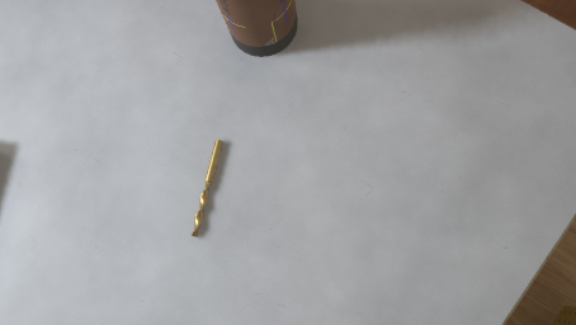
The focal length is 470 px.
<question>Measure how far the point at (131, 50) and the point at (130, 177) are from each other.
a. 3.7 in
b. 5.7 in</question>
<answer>a</answer>
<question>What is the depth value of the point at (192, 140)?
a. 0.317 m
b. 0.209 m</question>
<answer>a</answer>
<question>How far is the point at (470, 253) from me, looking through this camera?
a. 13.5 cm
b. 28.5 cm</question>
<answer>b</answer>
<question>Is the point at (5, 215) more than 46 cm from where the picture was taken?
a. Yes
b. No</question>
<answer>b</answer>
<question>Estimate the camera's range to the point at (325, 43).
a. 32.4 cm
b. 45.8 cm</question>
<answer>a</answer>
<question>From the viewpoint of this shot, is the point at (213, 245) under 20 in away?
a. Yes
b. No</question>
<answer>a</answer>
